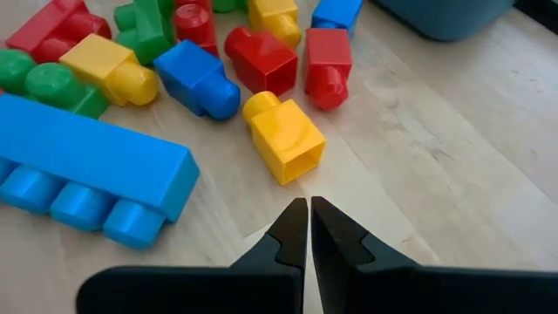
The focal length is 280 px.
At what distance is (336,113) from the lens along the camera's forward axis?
0.215m

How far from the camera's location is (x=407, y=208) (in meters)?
0.180

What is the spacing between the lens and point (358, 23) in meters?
0.269

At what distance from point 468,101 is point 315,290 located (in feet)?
0.629

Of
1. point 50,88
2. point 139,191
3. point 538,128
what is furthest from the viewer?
point 538,128

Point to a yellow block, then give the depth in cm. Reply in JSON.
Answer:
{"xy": [283, 139], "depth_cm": 16.6}

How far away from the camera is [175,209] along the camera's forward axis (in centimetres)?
16.3

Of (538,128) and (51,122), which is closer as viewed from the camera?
(51,122)

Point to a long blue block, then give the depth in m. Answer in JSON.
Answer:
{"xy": [87, 166], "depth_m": 0.152}

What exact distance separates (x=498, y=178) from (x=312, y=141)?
13.6 centimetres

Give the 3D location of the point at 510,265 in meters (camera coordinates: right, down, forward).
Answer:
(0.135, 0.063, 0.164)

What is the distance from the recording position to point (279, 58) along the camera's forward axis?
0.198m

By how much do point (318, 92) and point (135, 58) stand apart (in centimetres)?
13.3

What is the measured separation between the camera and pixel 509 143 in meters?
0.207

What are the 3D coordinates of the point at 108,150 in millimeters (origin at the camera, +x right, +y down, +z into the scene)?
(-97, -5, 157)

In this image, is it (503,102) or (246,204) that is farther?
(503,102)

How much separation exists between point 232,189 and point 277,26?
13.3 centimetres

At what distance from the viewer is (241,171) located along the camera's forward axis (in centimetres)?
18.9

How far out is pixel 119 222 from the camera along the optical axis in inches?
5.56
